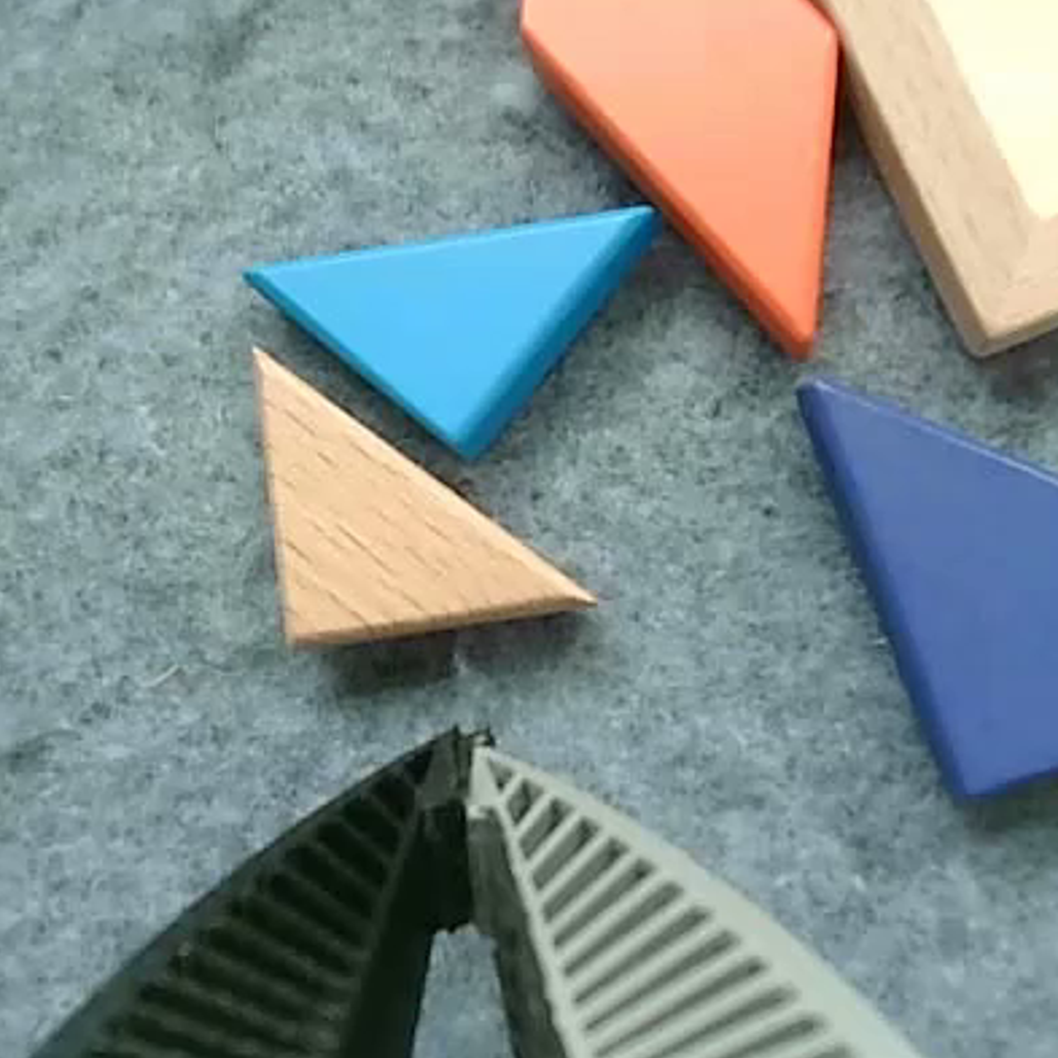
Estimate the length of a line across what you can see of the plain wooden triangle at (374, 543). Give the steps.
Actual span ~ 2.3 cm
Opposite edges: (303, 641), (426, 474)
Span in the image = sqrt((426 - 303)**2 + (641 - 474)**2) = 207 px
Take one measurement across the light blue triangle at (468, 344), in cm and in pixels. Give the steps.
Actual span ~ 2.4 cm
Opposite edges: (451, 238), (485, 448)
Span in the image = sqrt((485 - 451)**2 + (448 - 238)**2) = 213 px
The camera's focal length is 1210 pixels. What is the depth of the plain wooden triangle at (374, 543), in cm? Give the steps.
Depth = focal length * actual span / span in the image = 1210 * 2.3 / 207 = 13.4 cm
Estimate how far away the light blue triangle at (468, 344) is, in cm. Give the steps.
Depth = focal length * actual span / span in the image = 1210 * 2.4 / 213 = 13.6 cm
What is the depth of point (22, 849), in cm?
14.7
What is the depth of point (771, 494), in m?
0.136
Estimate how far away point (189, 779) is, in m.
0.144
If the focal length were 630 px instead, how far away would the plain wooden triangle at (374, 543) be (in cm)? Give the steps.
Depth = focal length * actual span / span in the image = 630 * 2.3 / 207 = 7.0 cm
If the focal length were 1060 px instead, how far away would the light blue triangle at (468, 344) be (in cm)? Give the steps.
Depth = focal length * actual span / span in the image = 1060 * 2.4 / 213 = 11.9 cm
